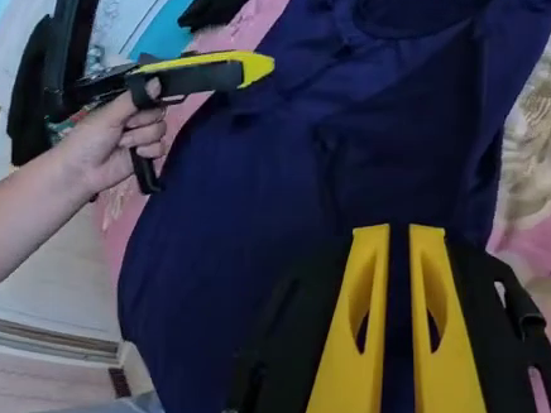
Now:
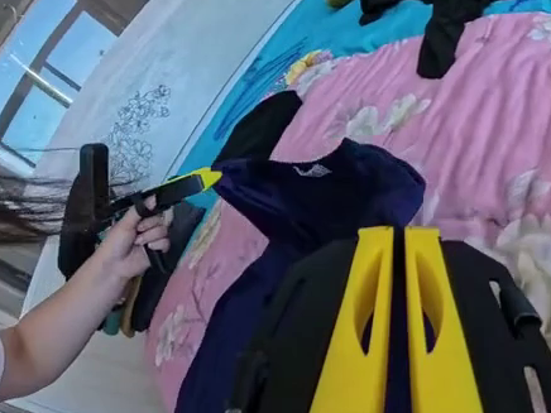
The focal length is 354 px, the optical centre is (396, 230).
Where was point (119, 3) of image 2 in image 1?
out of view
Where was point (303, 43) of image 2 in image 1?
out of view
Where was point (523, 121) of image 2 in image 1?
out of view
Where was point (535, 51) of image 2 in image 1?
out of view
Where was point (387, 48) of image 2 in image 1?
out of view
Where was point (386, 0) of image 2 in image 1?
out of view
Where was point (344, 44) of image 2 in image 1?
out of view
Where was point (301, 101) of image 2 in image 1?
out of view
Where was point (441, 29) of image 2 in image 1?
out of view
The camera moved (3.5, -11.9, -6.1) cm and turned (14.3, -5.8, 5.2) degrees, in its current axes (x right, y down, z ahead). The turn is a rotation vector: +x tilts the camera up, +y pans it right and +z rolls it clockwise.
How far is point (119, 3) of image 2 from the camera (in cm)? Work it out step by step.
Match in image 1: out of view, so can't triangulate
Depth by eye ≈ 100.3 cm
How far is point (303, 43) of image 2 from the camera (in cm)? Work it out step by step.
Match in image 1: out of view, so can't triangulate
Depth by eye ≈ 106.5 cm
